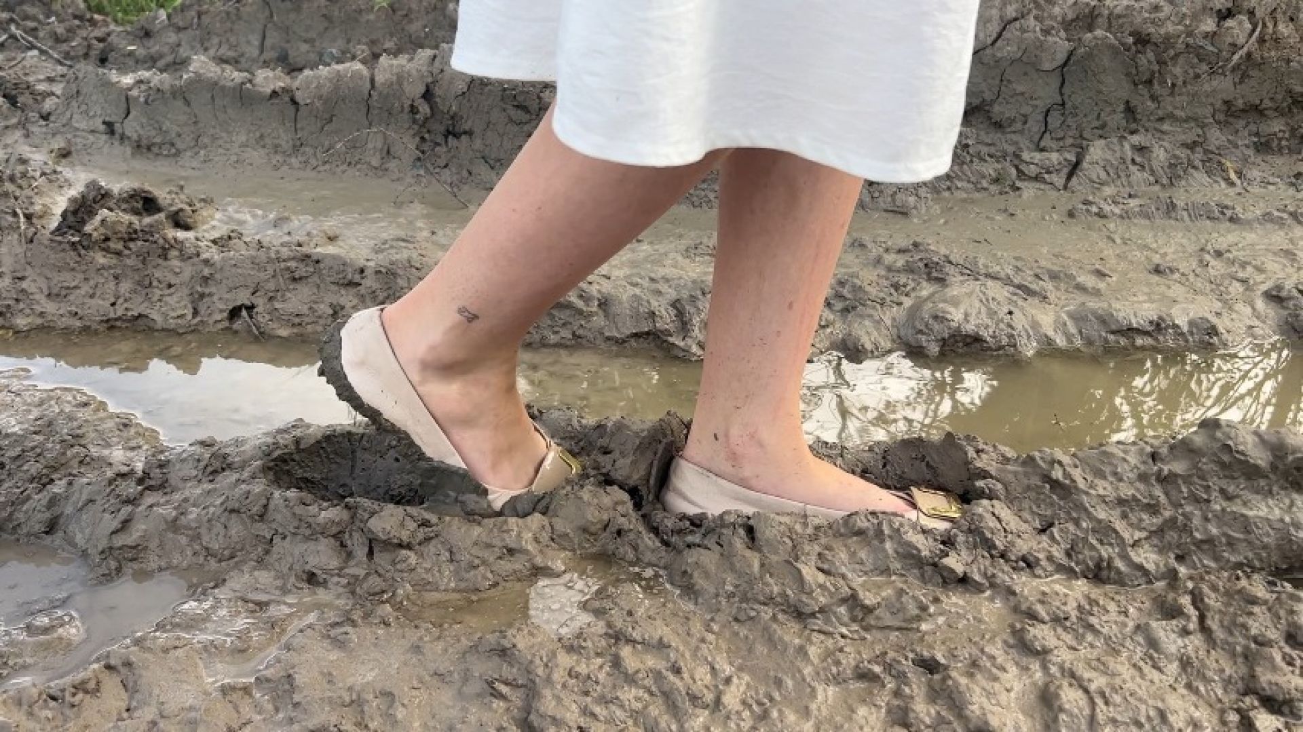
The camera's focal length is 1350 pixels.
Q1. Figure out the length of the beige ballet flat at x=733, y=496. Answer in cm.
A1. 24.5 cm.

